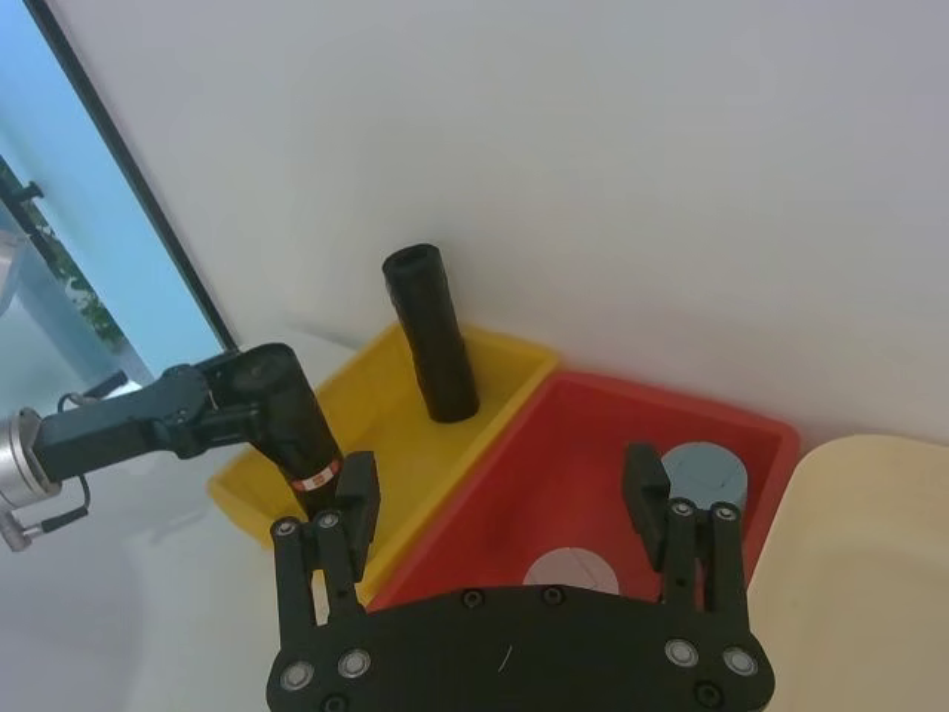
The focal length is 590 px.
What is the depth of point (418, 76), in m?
0.40
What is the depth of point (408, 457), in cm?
50.1
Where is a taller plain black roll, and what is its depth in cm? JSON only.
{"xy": [412, 270], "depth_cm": 43.3}
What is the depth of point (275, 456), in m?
0.38
